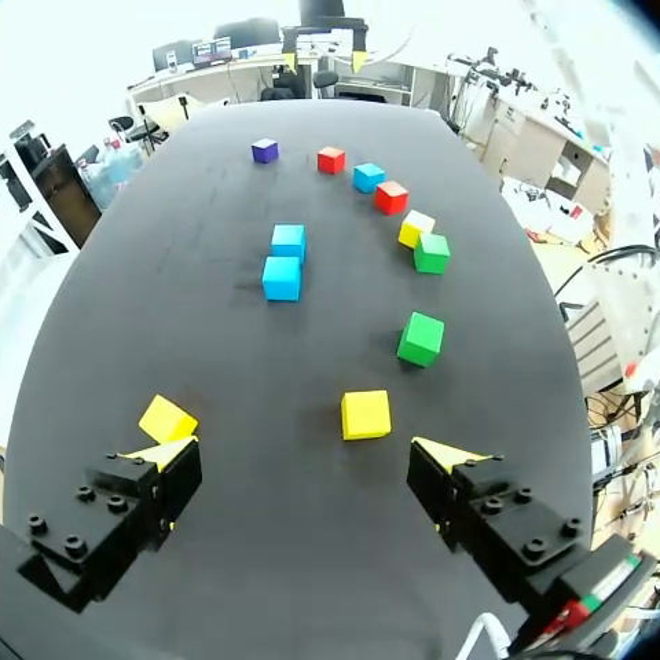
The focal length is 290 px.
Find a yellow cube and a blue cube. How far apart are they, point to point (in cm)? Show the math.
Yellow cube: pixel (365, 409), depth ≈ 19.3 cm
Blue cube: pixel (282, 274), depth ≈ 25.1 cm
Gap across the image ≈ 12.2 cm
Depth gap = 25.1 - 19.3 = 5.8 cm
Straight-line distance = √(gap across the image² + depth gap²) = √(12.2² + 5.8²) = 13.5 cm
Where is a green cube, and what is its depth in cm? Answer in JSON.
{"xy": [422, 333], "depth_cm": 21.9}
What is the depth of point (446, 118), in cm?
182.9
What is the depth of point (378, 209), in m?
0.337
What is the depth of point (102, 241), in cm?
34.1
